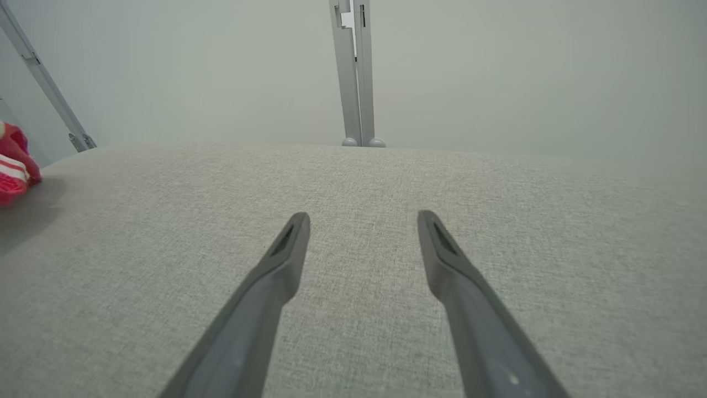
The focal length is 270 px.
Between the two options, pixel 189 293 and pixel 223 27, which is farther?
pixel 223 27

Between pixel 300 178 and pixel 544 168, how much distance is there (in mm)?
239

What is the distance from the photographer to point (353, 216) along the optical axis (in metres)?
0.213

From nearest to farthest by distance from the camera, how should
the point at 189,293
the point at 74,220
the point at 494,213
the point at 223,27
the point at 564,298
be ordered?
the point at 564,298, the point at 189,293, the point at 494,213, the point at 74,220, the point at 223,27

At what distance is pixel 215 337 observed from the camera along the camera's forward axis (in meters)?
0.061

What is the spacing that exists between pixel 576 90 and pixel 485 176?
1.302ft

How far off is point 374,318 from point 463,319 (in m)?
0.084

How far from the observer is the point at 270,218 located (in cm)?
22.0

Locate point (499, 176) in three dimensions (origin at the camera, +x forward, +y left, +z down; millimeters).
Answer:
(253, -137, -21)

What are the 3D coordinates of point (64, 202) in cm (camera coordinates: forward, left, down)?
(28.1, 31.1, 0.4)

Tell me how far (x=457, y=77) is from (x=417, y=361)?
0.530 m

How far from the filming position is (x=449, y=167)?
277mm

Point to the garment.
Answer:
(14,163)

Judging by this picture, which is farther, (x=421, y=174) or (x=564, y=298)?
(x=421, y=174)

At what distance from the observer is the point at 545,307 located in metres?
0.142

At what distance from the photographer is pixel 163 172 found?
31.3 cm

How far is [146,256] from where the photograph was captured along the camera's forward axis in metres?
0.198

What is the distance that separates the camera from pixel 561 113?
506mm
